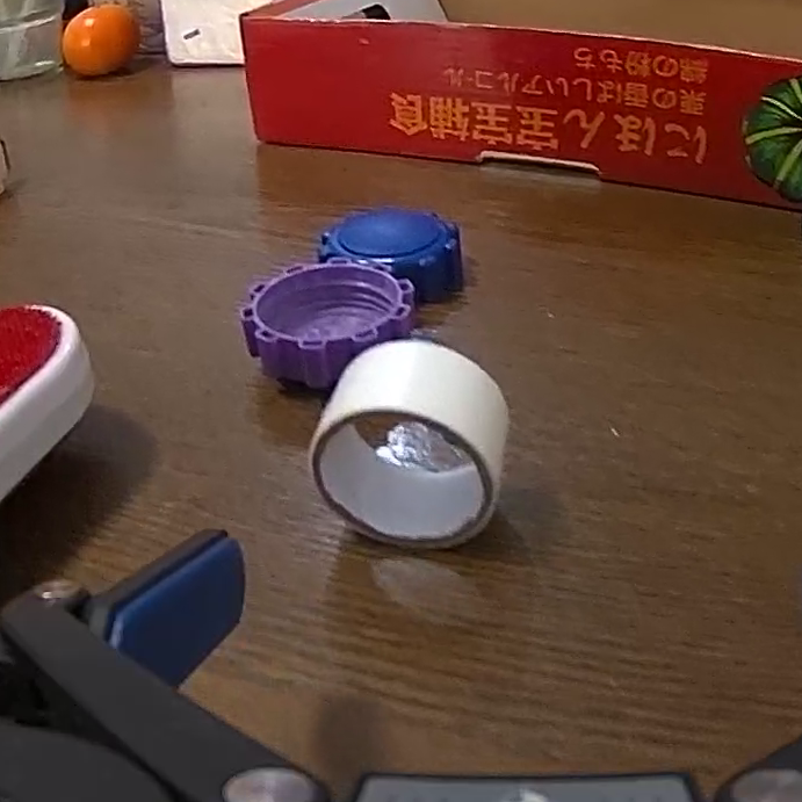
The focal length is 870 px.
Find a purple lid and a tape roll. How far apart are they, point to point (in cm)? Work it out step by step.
Purple lid: pixel (308, 322), depth ≈ 26.8 cm
Tape roll: pixel (405, 453), depth ≈ 22.0 cm
Difference across the image ≈ 5.1 cm
Depth difference = 26.8 − 22.0 = 4.8 cm
Total distance = √(difference across the image² + depth difference²) = √(5.1² + 4.8²) = 7.0 cm
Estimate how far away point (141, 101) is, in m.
0.535
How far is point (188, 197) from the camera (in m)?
0.392
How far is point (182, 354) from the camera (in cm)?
27.7
